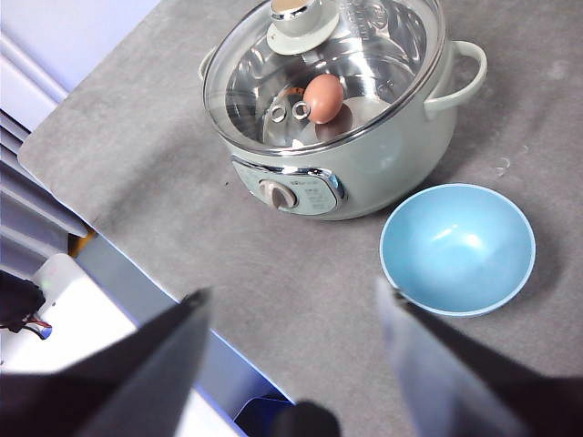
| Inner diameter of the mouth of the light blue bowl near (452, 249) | 10.9 cm |
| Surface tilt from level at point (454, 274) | 2° |
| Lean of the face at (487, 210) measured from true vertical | 22° |
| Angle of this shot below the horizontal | 54° |
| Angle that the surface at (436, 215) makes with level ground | 60° |
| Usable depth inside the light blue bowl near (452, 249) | 4.7 cm |
